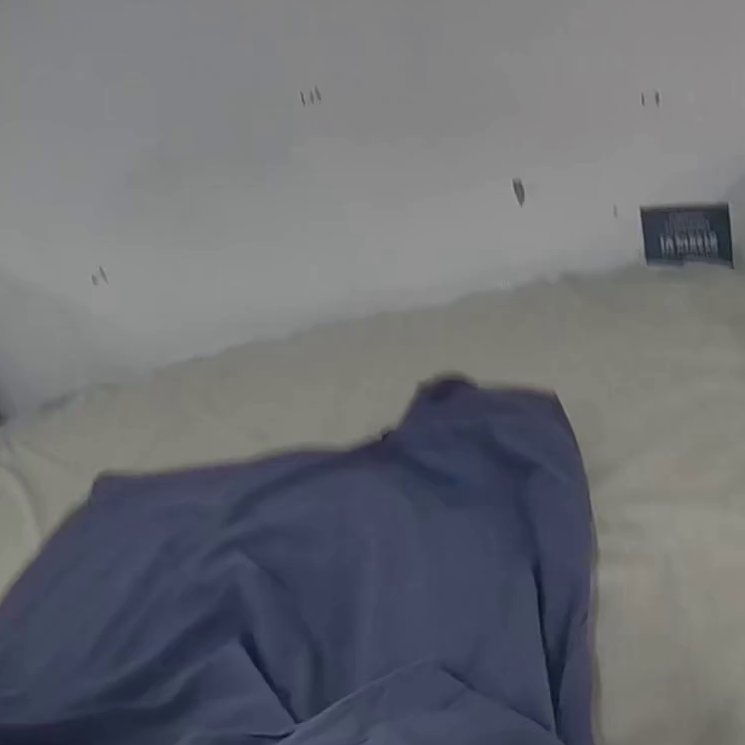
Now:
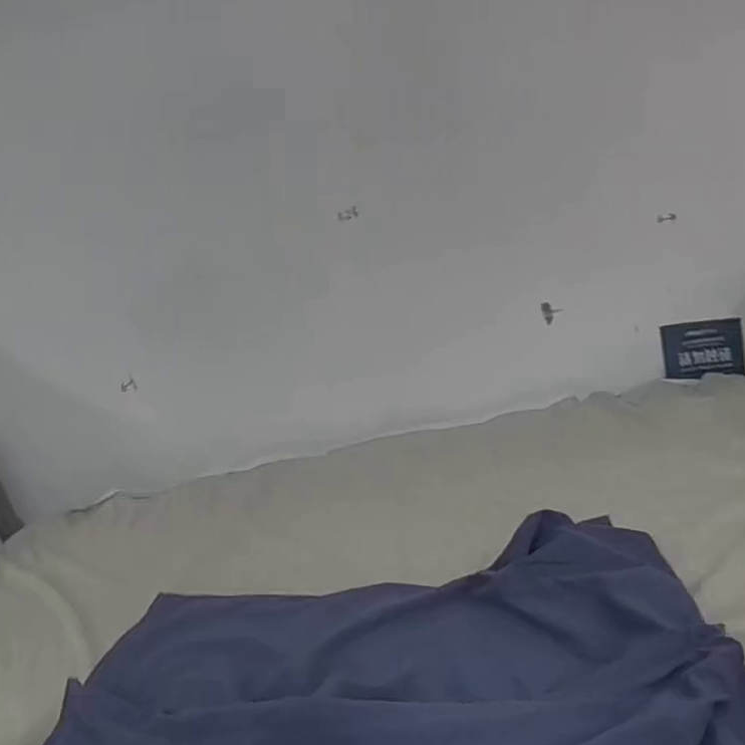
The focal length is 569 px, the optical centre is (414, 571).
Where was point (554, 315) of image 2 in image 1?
[526, 193]
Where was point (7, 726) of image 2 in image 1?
out of view
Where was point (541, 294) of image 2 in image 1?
[513, 174]
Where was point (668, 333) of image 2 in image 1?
[649, 216]
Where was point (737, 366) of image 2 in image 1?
[722, 255]
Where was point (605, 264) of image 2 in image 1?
[581, 144]
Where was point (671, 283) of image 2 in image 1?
[653, 167]
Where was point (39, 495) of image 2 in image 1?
[18, 390]
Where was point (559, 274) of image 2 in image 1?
[532, 153]
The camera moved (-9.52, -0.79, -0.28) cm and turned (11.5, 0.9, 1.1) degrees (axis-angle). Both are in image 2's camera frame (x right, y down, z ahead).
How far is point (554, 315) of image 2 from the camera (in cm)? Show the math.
Same point in image 1: (526, 193)
Lens distortion: too large to triangulate
Depth by eye ≈ 103.5 cm
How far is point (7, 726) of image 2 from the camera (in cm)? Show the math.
Same point in image 1: out of view, so can't triangulate
Depth by eye ≈ 54.0 cm
